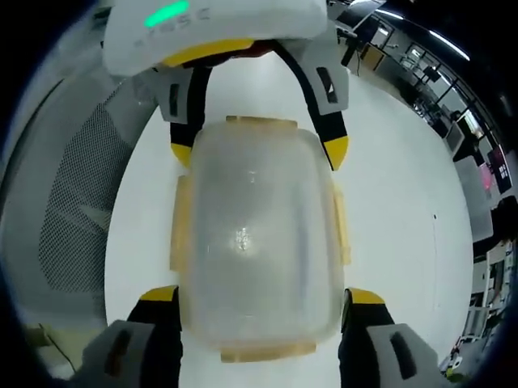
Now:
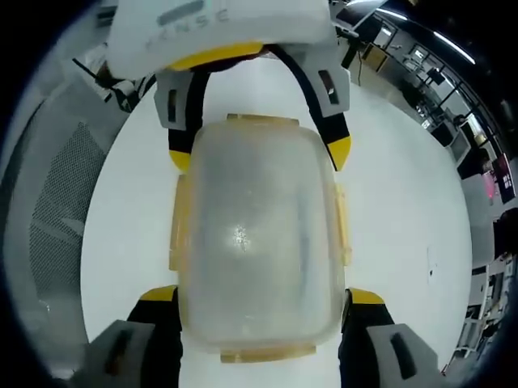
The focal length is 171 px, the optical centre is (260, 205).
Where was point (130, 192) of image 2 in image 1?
hidden
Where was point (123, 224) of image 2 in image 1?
hidden
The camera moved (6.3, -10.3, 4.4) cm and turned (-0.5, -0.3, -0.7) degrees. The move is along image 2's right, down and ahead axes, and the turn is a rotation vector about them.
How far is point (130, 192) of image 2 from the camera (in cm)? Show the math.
In image 1: hidden, so can't triangulate
Depth by eye ≈ 16.7 cm
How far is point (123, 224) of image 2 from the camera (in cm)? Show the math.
In image 1: hidden, so can't triangulate
Depth by eye ≈ 15.4 cm
